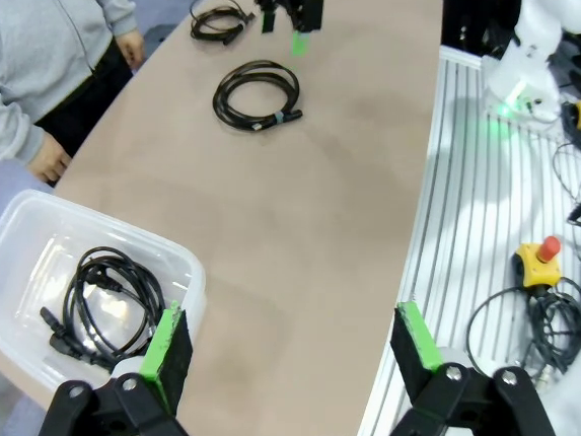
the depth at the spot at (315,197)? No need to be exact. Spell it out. five hundred thirty-nine millimetres
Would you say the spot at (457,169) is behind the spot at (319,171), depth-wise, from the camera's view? yes
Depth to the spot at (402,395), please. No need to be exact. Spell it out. five hundred thirty-six millimetres
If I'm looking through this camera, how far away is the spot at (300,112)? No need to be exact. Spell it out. six hundred one millimetres
